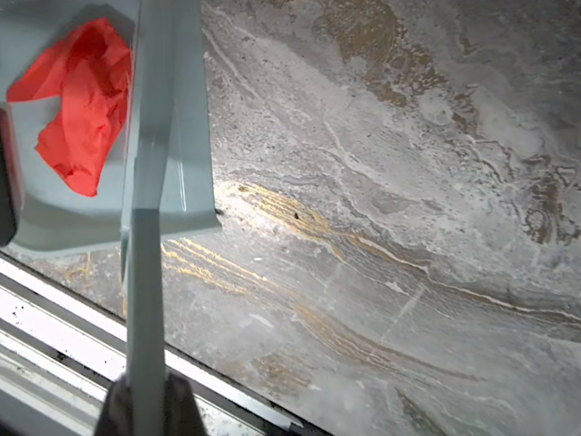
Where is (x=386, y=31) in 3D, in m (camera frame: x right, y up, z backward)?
(0.041, 0.079, -0.217)

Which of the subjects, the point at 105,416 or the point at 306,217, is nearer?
the point at 105,416

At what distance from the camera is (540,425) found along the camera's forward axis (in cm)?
30.3

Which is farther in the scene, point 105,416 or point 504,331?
point 504,331

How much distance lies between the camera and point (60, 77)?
181 mm

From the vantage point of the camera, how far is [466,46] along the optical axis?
223 mm

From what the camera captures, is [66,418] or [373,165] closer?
[373,165]

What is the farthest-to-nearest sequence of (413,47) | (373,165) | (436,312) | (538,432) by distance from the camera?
1. (538,432)
2. (436,312)
3. (373,165)
4. (413,47)

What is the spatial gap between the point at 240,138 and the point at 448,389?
169 mm

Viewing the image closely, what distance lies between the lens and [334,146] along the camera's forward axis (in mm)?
235

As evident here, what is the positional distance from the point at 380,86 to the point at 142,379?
179 mm

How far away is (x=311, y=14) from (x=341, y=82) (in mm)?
33

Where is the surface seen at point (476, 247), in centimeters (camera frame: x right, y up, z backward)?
(8.3, -1.1, -26.1)

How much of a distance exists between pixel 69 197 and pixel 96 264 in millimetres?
51

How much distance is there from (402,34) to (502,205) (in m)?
0.090

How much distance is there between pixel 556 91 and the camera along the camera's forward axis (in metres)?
0.234

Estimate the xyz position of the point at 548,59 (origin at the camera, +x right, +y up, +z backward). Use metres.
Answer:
(0.104, 0.065, -0.228)

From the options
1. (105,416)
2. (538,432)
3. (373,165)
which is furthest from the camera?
(538,432)

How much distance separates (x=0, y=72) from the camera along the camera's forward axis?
183 mm

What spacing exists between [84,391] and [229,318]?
109 millimetres

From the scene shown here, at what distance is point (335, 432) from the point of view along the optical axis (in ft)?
0.994

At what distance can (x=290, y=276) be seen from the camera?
0.262 meters

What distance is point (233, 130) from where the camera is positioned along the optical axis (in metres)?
0.228
